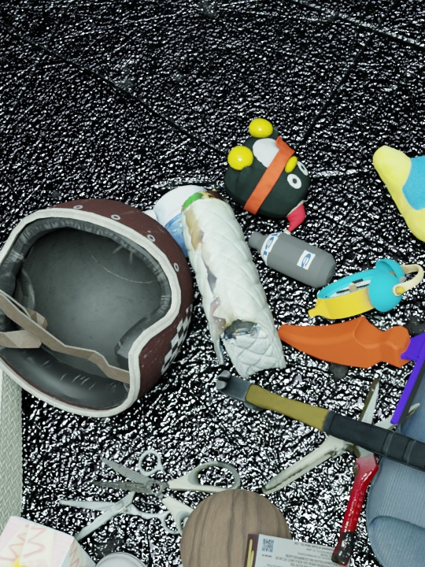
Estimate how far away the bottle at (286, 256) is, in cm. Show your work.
Edge pixels: (248, 237), (333, 275)
Physical size across the line of sight ≈ 11.3 cm
Apparent size = √((333 - 248)² + (275 - 237)²) = 93 px
Focal length ≈ 720 px
Distance from the camera = focal length × physical size / apparent size = 720 × 11.3 / 93 = 87.5 cm
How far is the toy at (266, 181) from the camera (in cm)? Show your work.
Edge pixels: (266, 119), (266, 217)
Physical size across the line of sight ≈ 12.1 cm
Apparent size = 217 - 119 = 98 px
Distance from the camera = focal length × physical size / apparent size = 720 × 12.1 / 98 = 88.9 cm
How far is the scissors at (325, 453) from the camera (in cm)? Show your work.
Edge pixels: (263, 493), (380, 380)
Physical size across the line of sight ≈ 16.9 cm
Apparent size = √((380 - 263)² + (493 - 380)²) = 163 px
Distance from the camera = focal length × physical size / apparent size = 720 × 16.9 / 163 = 74.7 cm
